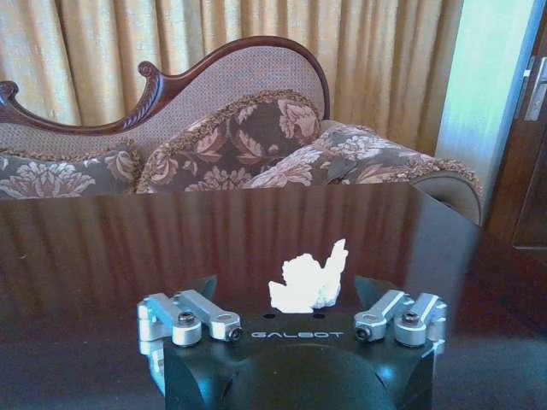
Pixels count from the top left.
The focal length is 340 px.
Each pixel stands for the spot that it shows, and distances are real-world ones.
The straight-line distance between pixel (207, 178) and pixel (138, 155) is 0.3 m.
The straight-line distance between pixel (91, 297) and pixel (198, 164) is 1.1 m.
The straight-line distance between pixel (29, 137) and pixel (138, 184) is 0.5 m.
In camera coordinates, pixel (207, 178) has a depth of 1.3 m.
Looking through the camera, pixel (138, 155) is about 1.4 m away.
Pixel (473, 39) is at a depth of 1.6 m.
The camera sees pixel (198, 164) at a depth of 1.3 m.
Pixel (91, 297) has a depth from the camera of 0.2 m.
